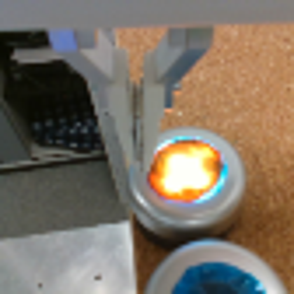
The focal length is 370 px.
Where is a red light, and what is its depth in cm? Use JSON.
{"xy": [187, 169], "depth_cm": 20.4}
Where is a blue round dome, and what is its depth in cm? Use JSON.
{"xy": [218, 278], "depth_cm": 16.4}
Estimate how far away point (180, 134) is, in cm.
22.1
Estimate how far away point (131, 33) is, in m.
0.337
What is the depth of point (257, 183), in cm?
23.9
